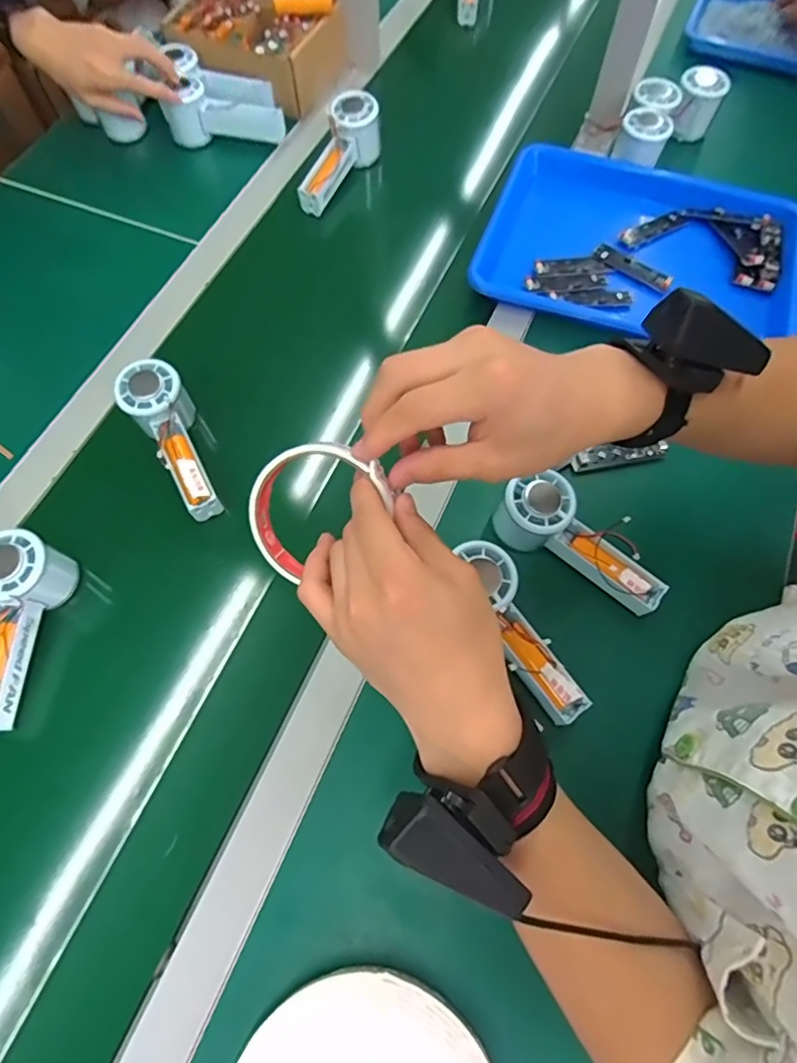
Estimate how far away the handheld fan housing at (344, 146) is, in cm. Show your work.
Opposite edges: (365, 90), (318, 217)
Actual span ≈ 16.3 cm
Span in the image = √((365 − 318)² + (217 − 90)²) = 135 px
Focal length ≈ 560 px
Depth = focal length × actual span / span in the image = 560 × 16.3 / 135 = 67.6 cm
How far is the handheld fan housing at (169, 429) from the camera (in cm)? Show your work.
Opposite edges: (126, 366), (223, 511)
Actual span ≈ 16.2 cm
Span in the image = √((223 − 126)² + (511 − 366)²) = 174 px
Depth = focal length × actual span / span in the image = 560 × 16.2 / 174 = 52.1 cm
